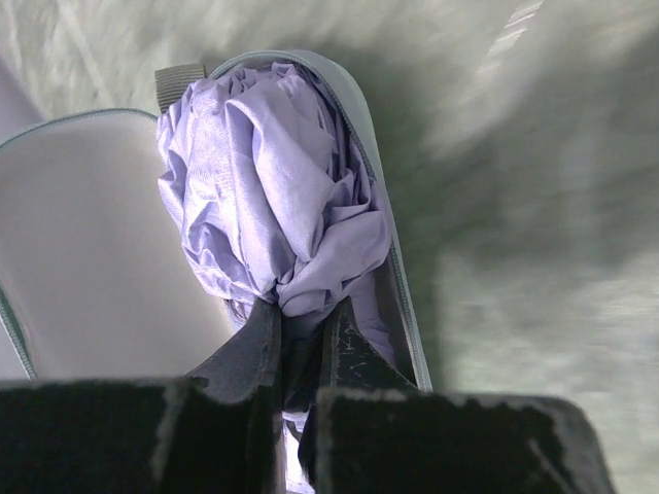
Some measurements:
Input: Which has more distance from the camera: the spot at pixel (x=106, y=140) or the spot at pixel (x=410, y=117)?
Output: spot at pixel (x=106, y=140)
Input: Roughly how far is the spot at pixel (x=346, y=39) from the spot at pixel (x=106, y=140) in the actual scene? (in inches) No need to be exact. Leave out the unit.
Output: 5
Input: Find the difference in distance from the camera, the spot at pixel (x=346, y=39) versus the spot at pixel (x=354, y=268). (in inches) No need to be exact. Leave out the unit.
Output: 1
Input: What distance separates the spot at pixel (x=464, y=266) from the camera? (in inches) No need to be exact. Leave out the unit.
Output: 6
Input: Judging from the image, how far is the spot at pixel (x=581, y=401) from the spot at pixel (x=410, y=117)? (in inches) No need to be exact. Leave out the unit.
Output: 4
